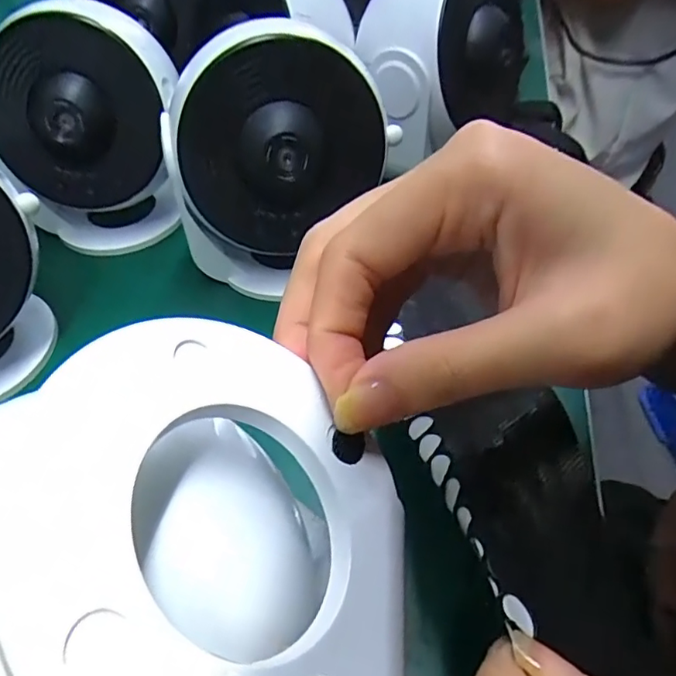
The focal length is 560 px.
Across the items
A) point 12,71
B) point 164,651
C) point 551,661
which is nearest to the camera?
point 164,651

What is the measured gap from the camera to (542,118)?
0.43 m

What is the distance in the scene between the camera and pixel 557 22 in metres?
0.76

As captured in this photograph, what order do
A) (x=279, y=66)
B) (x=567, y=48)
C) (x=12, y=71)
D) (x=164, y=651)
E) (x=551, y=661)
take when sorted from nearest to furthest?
(x=164, y=651), (x=551, y=661), (x=279, y=66), (x=12, y=71), (x=567, y=48)

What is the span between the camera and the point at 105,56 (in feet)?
0.91

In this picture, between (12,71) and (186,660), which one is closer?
(186,660)

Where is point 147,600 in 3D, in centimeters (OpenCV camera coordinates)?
(-2.9, 4.0, 8.2)

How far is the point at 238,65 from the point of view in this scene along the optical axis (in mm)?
241

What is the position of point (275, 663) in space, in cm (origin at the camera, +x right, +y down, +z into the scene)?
(-1.0, 5.4, 9.1)

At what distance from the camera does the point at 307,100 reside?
0.25m

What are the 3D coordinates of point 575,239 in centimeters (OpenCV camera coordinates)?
(4.9, -2.0, 11.9)

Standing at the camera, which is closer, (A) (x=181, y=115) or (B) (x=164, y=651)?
(B) (x=164, y=651)

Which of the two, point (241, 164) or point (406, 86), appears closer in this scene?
point (241, 164)

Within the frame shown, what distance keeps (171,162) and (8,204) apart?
7.4cm

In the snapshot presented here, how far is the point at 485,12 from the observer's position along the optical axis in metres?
0.32

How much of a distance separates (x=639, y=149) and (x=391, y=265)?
0.84 meters

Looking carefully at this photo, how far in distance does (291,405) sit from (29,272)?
187mm

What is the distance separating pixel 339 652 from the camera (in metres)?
0.10

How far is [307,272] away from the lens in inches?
5.55

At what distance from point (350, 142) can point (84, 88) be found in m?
0.14

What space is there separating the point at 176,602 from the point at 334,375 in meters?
0.06

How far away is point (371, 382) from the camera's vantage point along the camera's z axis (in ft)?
0.41

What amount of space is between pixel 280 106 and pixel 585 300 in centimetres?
18.2
